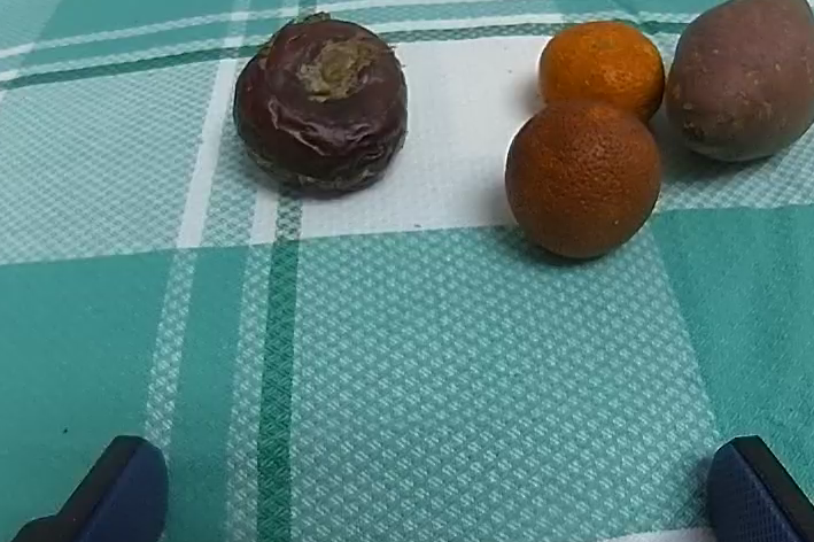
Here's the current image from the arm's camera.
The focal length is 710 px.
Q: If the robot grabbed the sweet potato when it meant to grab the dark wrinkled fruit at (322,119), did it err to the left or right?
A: right
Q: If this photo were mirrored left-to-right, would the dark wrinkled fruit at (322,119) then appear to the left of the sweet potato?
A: no
